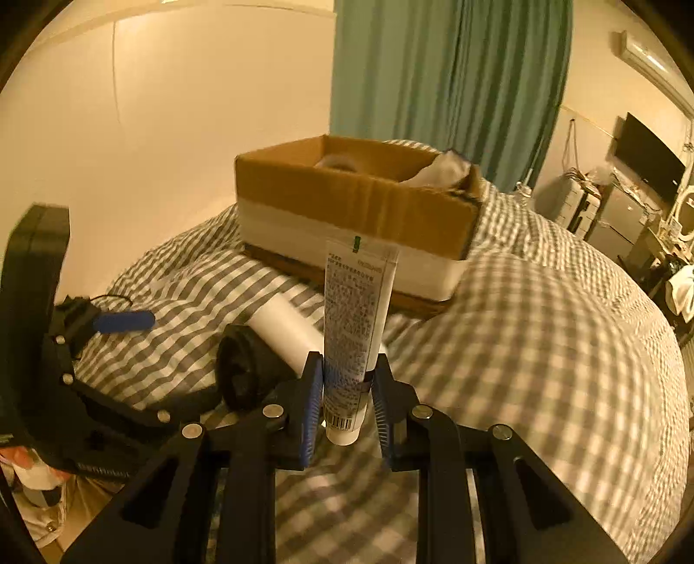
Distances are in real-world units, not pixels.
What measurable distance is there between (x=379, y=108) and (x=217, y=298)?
1342mm

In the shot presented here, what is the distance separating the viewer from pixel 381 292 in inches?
3.32

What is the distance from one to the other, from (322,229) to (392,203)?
0.063 metres

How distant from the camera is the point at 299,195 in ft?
0.664

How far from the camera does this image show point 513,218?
49.4 centimetres

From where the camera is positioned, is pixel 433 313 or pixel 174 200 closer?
pixel 433 313

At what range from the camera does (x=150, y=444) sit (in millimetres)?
86

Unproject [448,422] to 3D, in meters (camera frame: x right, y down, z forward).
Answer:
(0.030, 0.039, 0.068)

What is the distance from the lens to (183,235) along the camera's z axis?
1.603 ft

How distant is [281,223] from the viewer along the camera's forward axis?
227 millimetres

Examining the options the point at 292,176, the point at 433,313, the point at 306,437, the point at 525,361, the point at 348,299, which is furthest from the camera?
the point at 433,313

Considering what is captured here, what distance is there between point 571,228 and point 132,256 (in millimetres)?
2382

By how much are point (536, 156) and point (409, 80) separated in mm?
1340

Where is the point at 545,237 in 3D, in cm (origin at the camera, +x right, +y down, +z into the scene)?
(43.6, -11.9, 45.9)

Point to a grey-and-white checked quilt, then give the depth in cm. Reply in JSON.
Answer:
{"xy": [541, 347], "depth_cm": 12.9}

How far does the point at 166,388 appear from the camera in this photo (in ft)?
0.545

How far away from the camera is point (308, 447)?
67mm

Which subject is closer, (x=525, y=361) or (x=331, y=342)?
(x=331, y=342)
